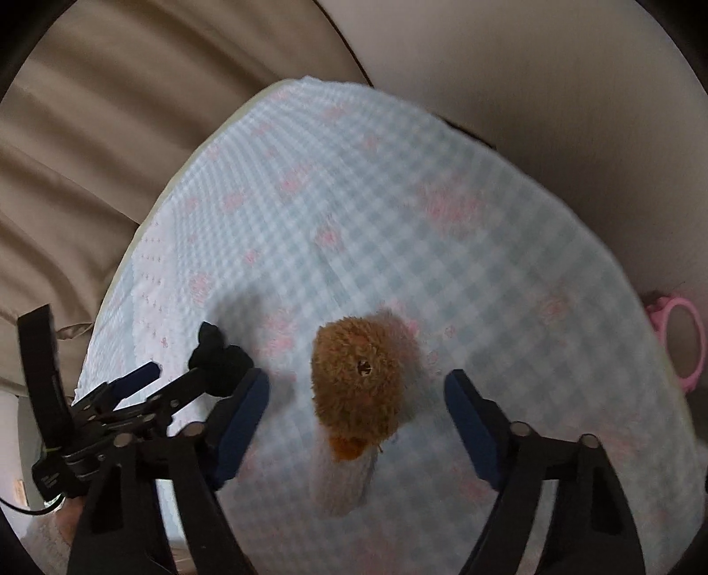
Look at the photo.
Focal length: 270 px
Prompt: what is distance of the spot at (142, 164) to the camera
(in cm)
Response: About 48.8 centimeters.

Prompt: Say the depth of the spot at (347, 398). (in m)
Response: 0.124 meters, roughly.

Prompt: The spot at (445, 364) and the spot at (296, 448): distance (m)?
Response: 0.128 meters or so.

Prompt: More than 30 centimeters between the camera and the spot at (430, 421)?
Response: No.

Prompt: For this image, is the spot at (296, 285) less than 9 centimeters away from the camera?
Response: No.

